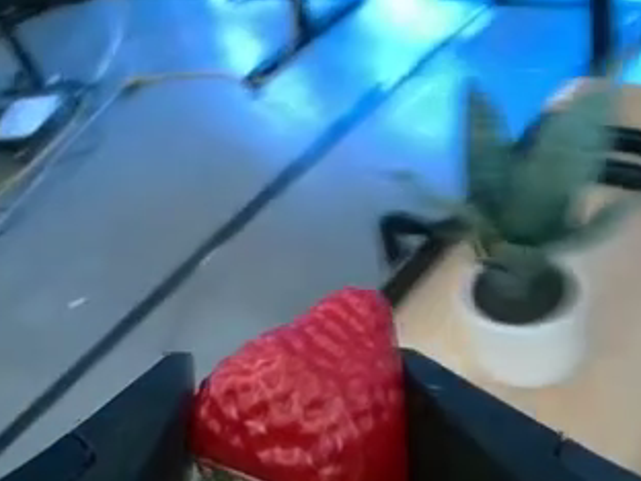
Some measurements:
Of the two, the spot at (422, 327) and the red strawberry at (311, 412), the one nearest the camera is the red strawberry at (311, 412).
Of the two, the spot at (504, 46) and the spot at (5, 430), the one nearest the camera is the spot at (5, 430).
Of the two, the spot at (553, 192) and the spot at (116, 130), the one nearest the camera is the spot at (553, 192).
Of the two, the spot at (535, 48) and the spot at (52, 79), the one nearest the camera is the spot at (535, 48).
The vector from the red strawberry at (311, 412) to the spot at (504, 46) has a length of 2.84 m.
